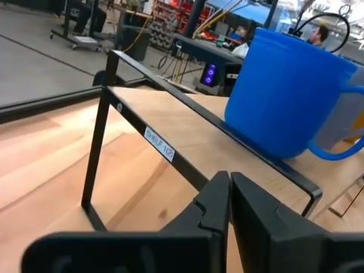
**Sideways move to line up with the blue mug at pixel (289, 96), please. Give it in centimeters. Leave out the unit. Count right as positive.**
5.0

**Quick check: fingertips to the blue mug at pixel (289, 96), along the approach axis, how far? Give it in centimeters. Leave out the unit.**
8.5

